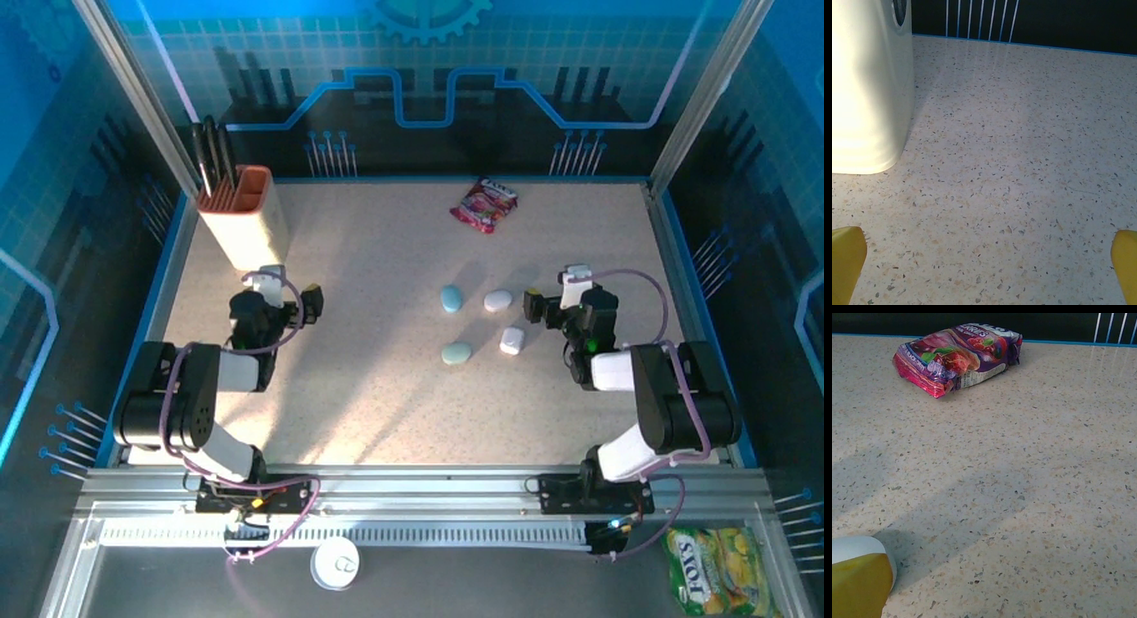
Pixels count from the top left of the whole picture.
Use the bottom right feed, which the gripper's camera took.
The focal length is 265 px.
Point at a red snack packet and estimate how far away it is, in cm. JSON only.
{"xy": [959, 359], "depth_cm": 27.5}
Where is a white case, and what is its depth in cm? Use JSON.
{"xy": [834, 549], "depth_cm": 15.0}
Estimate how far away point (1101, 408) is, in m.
0.279
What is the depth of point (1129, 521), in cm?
18.8
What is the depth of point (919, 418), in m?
0.273
